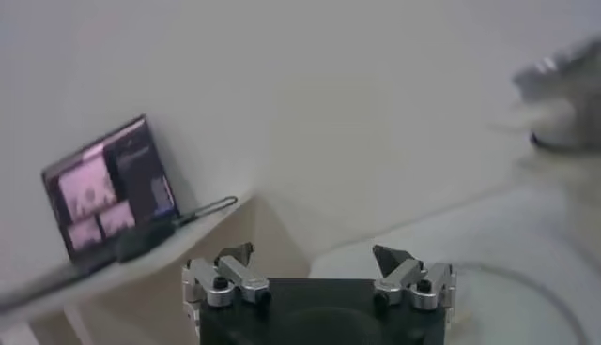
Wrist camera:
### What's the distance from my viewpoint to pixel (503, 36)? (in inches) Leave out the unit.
21.7

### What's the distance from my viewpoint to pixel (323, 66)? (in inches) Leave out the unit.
24.7

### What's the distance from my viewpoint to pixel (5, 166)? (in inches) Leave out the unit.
34.0

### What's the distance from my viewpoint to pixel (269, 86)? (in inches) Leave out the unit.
26.0

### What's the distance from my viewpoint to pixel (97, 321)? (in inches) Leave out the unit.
35.3

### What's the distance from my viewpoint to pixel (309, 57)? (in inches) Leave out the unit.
24.8

